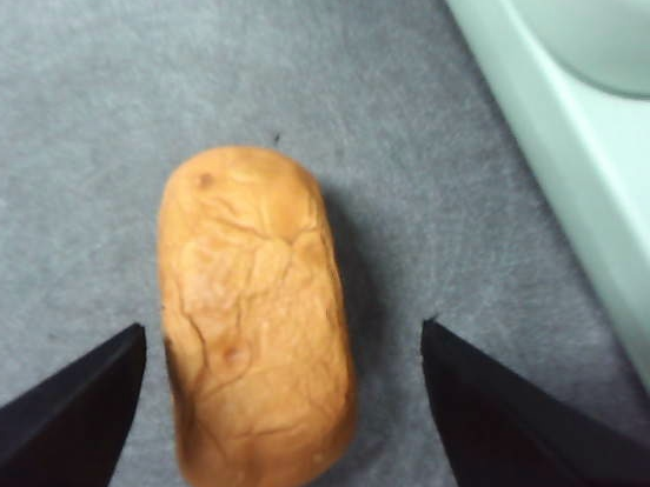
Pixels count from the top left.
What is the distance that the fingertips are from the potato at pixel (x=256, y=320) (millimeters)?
9

